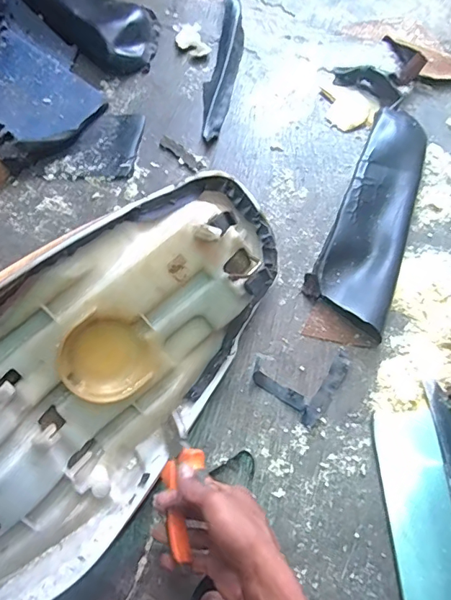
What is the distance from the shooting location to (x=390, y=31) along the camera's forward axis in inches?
38.87

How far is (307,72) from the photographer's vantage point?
0.777 metres

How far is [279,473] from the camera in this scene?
21.68 inches

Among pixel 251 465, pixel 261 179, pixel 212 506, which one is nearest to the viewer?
pixel 212 506

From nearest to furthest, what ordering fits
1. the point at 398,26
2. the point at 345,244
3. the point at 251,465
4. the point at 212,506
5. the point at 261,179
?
the point at 212,506 < the point at 251,465 < the point at 345,244 < the point at 261,179 < the point at 398,26

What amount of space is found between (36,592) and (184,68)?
2.503 feet

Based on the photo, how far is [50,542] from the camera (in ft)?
1.561

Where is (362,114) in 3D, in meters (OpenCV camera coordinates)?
(0.219, -0.298, 0.743)

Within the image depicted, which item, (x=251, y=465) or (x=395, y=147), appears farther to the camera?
(x=395, y=147)

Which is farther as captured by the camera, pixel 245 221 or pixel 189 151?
pixel 189 151

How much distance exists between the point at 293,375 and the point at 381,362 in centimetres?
11.6

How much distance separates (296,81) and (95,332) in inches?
21.63

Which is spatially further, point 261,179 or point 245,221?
point 261,179

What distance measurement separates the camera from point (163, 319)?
0.514 meters

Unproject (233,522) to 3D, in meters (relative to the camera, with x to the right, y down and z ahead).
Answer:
(0.007, 0.190, 0.395)

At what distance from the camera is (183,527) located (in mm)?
475

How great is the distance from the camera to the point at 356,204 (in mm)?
637

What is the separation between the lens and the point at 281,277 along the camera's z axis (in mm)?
644

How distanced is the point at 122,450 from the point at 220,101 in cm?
55.0

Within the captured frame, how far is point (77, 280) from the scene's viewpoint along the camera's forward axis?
474mm

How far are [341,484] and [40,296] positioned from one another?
15.68 inches

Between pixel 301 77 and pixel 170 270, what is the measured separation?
1.557ft

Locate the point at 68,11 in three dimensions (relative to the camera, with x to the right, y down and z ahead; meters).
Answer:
(-0.252, -0.464, 0.747)
